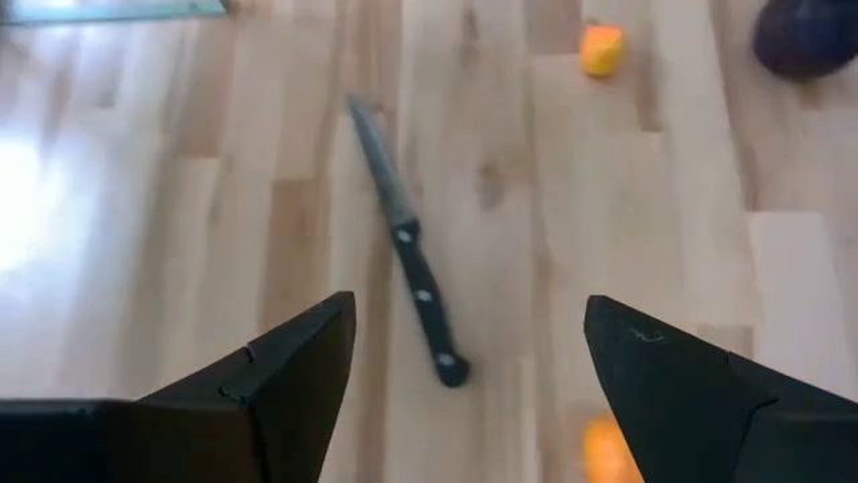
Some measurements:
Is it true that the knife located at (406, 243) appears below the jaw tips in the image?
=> no
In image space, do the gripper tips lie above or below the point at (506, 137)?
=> below
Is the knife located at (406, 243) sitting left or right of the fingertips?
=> left
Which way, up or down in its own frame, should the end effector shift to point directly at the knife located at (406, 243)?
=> down
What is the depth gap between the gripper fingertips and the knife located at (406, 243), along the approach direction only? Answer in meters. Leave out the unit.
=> 0.16
